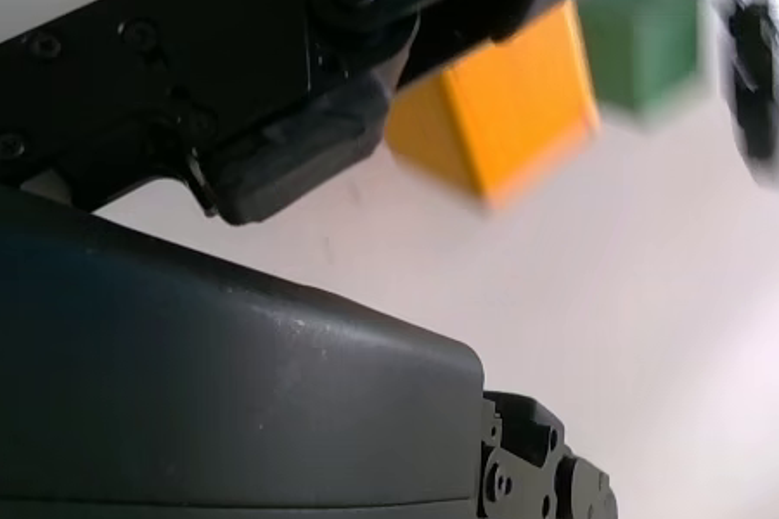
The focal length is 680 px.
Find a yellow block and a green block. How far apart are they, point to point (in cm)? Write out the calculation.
Yellow block: at (490, 121), depth ≈ 16.8 cm
Green block: at (641, 26), depth ≈ 26.7 cm
Difference across the image ≈ 8.3 cm
Depth difference = 26.7 - 16.8 = 9.9 cm
Distance = √(difference across the image² + depth difference²) = √(8.3² + 9.9²) = 12.9 cm
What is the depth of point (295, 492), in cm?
6.9
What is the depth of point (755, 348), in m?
0.508
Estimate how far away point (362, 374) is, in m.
0.078
